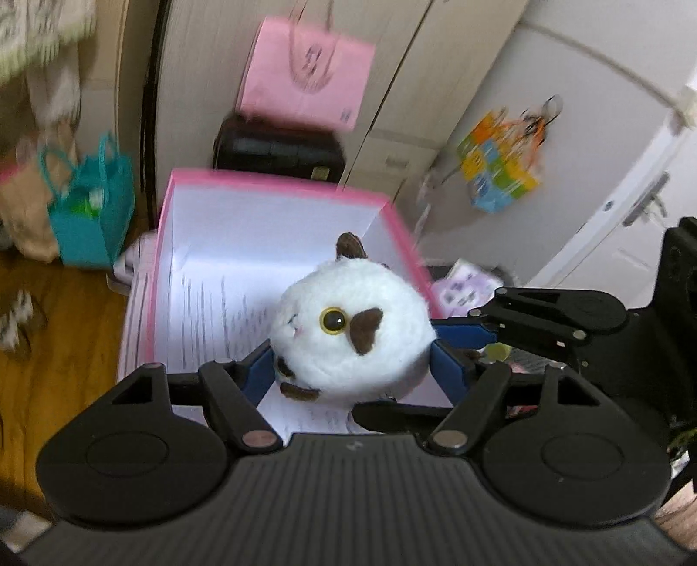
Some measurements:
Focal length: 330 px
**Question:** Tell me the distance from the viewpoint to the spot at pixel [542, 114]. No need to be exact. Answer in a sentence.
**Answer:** The spot at pixel [542, 114] is at a depth of 79 centimeters.

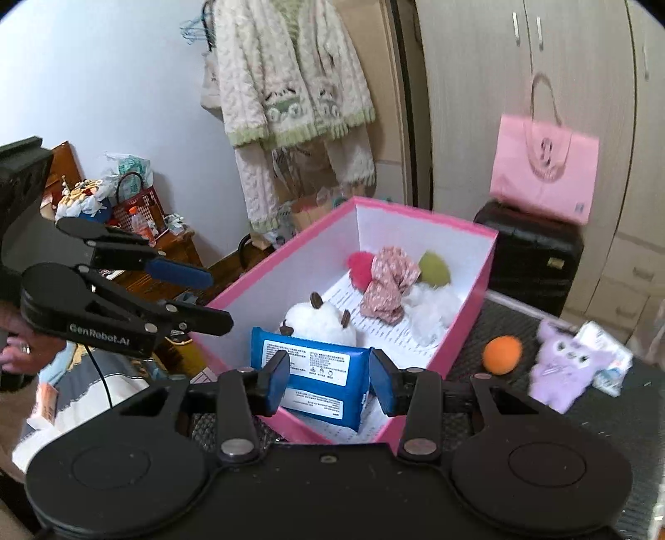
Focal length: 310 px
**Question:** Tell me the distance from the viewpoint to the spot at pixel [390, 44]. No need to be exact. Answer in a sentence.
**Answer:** The spot at pixel [390, 44] is at a depth of 87 centimeters.

